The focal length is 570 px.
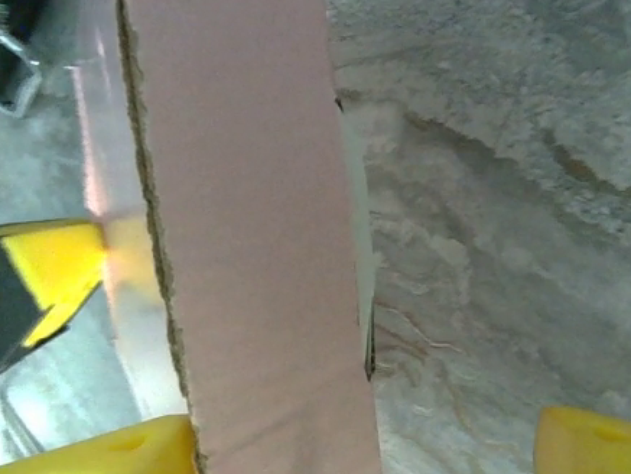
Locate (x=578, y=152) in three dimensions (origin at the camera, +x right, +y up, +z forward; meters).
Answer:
(0.055, 0.018, 0.113)

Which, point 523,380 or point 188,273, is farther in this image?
point 523,380

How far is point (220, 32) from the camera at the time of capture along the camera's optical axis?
7.4 cm

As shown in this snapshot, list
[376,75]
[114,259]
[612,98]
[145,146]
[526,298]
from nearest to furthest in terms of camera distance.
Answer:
1. [145,146]
2. [612,98]
3. [526,298]
4. [376,75]
5. [114,259]

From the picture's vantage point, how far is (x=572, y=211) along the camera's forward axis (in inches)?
4.56

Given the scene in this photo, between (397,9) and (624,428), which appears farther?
(397,9)

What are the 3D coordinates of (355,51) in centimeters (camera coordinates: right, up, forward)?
(1.2, 5.3, 16.0)

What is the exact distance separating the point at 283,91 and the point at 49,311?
21.1 centimetres

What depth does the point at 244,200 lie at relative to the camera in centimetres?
7.8

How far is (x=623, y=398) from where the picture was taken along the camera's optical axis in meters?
0.113

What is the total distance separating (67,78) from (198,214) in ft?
1.111

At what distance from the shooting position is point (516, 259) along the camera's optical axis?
0.129 m

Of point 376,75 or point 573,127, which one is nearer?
point 573,127

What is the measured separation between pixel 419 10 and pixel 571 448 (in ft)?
0.356

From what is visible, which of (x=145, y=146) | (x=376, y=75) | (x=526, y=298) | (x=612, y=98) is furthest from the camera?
(x=376, y=75)

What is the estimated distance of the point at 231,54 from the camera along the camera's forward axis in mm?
75

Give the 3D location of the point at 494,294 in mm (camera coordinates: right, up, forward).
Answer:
(44, -14, 135)

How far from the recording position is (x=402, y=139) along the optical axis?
0.151m

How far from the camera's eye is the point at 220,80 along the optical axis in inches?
2.96

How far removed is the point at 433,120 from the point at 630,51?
50 millimetres

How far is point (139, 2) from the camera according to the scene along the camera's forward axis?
2.77 inches

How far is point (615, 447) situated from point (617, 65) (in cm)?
7.2

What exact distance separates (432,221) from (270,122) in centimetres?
7.9
